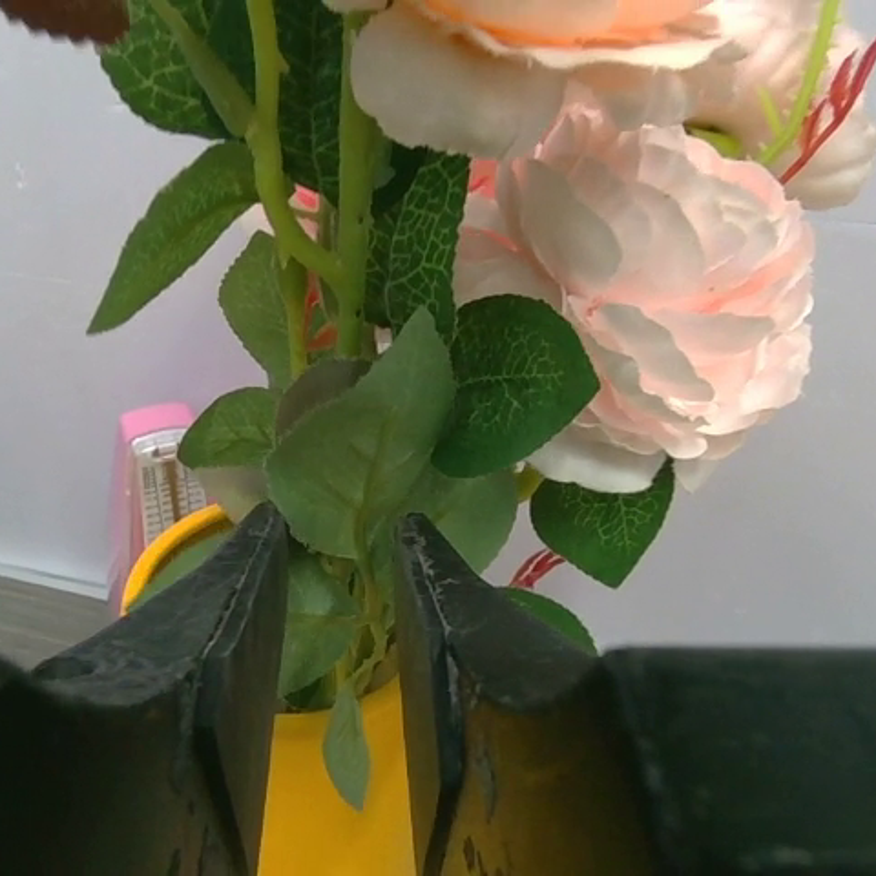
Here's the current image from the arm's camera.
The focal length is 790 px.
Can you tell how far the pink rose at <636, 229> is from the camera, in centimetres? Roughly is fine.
It's 12cm away.
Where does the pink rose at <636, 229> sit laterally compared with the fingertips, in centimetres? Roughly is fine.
From here, 5cm to the right.
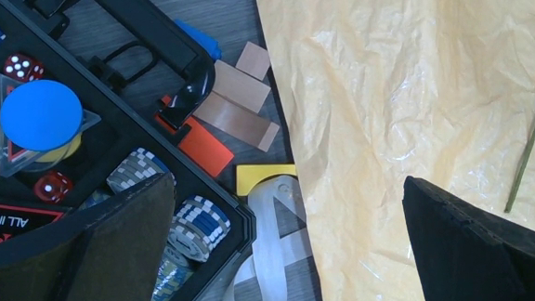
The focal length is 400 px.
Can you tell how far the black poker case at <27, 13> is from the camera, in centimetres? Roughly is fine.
It's 28cm away.
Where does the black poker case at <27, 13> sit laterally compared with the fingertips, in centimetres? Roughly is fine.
From here, 19cm to the left.
